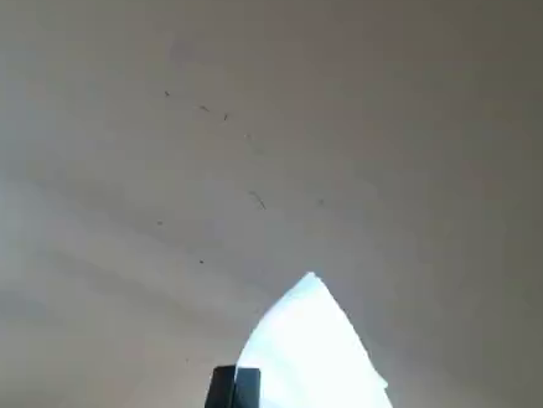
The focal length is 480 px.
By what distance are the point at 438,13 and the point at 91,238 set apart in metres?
0.38

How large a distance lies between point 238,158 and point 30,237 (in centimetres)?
22.1

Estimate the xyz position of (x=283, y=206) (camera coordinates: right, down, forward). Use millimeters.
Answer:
(11, 3, 458)

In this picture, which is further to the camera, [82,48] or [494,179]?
[494,179]

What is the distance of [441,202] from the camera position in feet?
1.50

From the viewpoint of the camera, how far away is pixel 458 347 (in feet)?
1.64

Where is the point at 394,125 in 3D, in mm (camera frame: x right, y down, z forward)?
(111, -70, 437)

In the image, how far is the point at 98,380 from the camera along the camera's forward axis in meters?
0.51

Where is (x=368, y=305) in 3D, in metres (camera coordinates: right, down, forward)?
(0.099, 0.104, 0.486)

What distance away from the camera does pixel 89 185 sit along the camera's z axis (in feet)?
1.48

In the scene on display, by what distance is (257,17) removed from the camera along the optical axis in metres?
0.41

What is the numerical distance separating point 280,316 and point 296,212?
28.7cm

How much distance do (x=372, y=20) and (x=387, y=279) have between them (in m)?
0.24

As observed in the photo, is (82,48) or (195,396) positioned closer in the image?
(82,48)

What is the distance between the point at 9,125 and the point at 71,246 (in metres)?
0.12

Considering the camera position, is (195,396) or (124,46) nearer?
(124,46)

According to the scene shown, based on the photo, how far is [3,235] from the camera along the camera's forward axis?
1.526ft

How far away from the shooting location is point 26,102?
0.43 m

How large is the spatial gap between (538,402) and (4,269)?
583 millimetres

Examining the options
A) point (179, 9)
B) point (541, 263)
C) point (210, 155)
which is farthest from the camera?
point (541, 263)

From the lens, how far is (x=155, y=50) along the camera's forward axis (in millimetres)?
419

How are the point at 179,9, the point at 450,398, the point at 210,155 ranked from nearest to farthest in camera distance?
1. the point at 179,9
2. the point at 210,155
3. the point at 450,398

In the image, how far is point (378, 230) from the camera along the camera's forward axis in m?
0.46
